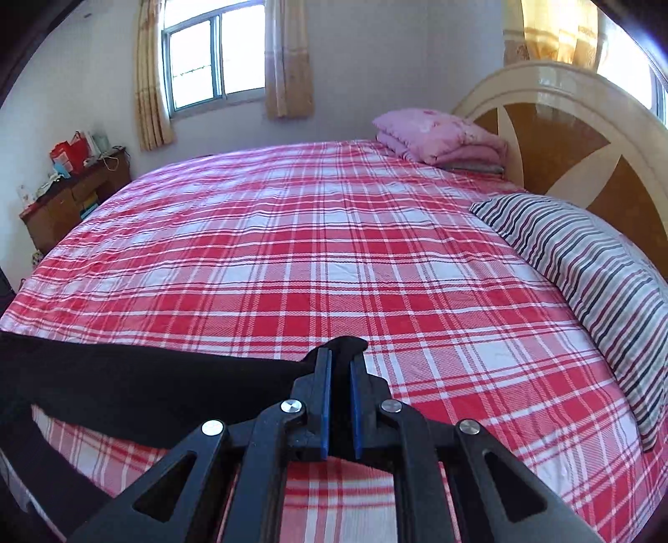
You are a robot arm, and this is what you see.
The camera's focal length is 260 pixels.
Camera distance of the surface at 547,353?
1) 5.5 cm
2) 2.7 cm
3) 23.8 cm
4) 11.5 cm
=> 3
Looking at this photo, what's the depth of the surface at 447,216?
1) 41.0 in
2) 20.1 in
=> 2
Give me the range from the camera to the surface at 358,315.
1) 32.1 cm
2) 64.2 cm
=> 1
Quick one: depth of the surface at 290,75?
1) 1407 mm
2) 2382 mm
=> 1
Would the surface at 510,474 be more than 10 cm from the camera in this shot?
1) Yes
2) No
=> 2
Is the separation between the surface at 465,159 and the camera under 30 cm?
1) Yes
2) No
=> 2
